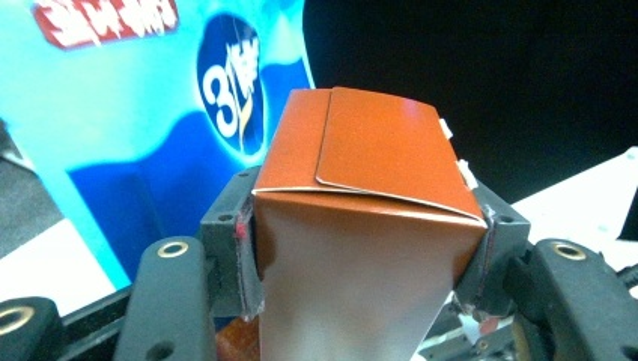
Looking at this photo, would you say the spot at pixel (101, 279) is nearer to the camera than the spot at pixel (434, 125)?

no

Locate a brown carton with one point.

(369, 226)

